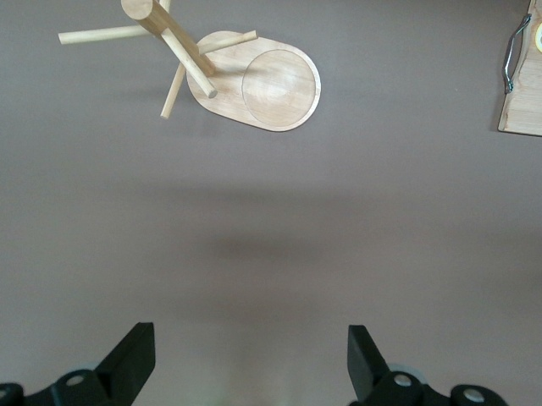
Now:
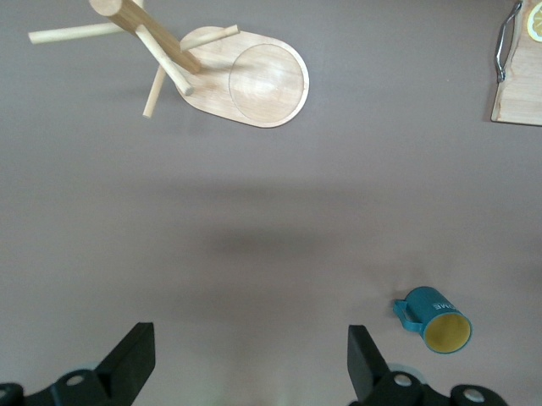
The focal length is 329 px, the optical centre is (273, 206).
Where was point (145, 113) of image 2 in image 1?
[163, 114]
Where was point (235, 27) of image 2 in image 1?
[253, 33]
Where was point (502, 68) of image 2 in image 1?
[510, 80]
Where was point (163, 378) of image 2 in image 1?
[166, 377]
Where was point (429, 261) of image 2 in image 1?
[433, 267]
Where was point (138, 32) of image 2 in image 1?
[164, 36]
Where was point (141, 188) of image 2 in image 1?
[152, 187]
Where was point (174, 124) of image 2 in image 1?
[187, 125]
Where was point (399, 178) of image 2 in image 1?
[406, 185]
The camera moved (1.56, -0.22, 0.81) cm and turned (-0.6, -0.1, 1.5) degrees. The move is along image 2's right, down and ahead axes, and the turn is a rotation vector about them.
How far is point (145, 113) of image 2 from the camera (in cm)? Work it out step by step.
Same point in image 1: (163, 114)
Lens distortion: small
With the camera's turn undone = (163, 114) rotated by (0.6, 0.1, -1.5) degrees = (161, 113)
Shift in x = 161 - 145 = 16 px
Pixels from centre = 161 - 273 = -112 px
Depth = (focal length * move right - pixels from centre * move ahead) / shift = (329 * 1.56 - (-112) * 0.81) / 16 = (513.24 - (-90.72)) / 16 = 603.96 / 16 = 37.7 cm
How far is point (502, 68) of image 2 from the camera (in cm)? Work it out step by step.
Same point in image 1: (510, 80)
Lens distortion: small
With the camera's turn undone = (510, 80) rotated by (0.6, 0.1, -1.5) degrees = (508, 70)
Shift in x = 508 - 502 = 6 px, too small to triangulate
Estimated depth ~ 51.3 cm
